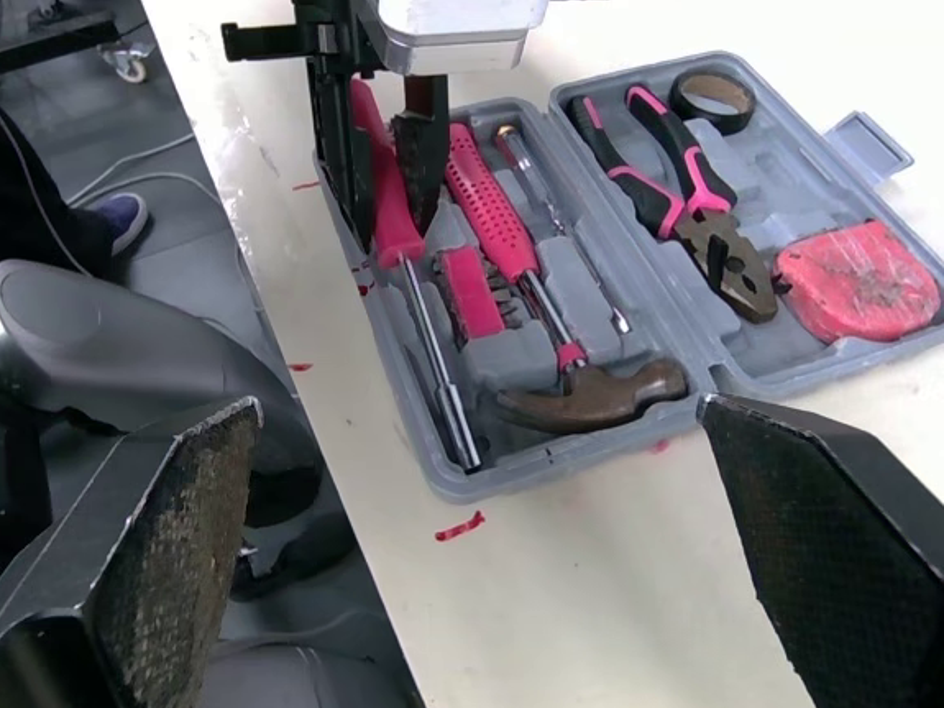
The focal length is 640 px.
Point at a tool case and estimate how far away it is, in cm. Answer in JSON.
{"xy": [803, 181], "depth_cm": 30.9}
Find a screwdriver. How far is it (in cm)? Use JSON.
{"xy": [398, 242], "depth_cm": 27.1}
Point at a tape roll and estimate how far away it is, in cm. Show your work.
Location: (716, 97)
Edge pixels: (673, 84), (751, 114)
Apparent span = sqrt((751 - 673)^2 + (114 - 84)^2) = 84 px
Physical span: about 4.2 cm
Distance = focal length * physical span / apparent span = 640 * 4.2 / 84 = 32.0 cm
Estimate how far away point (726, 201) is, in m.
0.29
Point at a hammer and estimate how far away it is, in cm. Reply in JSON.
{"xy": [600, 401], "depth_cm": 24.5}
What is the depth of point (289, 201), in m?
0.33
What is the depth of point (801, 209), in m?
0.30
